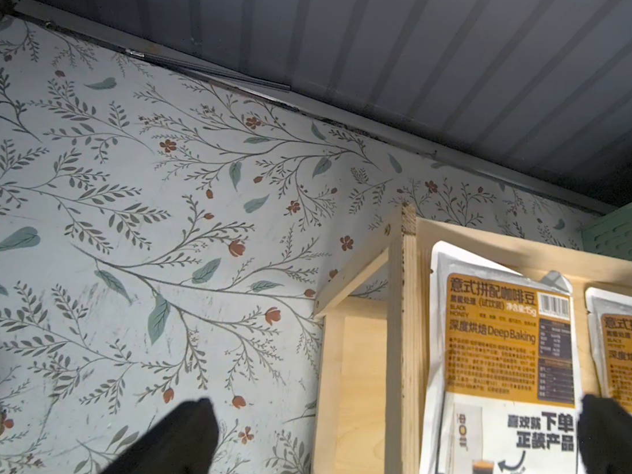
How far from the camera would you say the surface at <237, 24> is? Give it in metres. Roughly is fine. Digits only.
0.45
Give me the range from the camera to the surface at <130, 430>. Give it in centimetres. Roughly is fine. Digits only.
36
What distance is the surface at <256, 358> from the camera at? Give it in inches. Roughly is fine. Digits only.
15
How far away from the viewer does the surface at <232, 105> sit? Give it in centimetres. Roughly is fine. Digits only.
47
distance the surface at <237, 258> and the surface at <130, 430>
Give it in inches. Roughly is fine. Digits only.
6
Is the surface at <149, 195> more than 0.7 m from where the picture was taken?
no
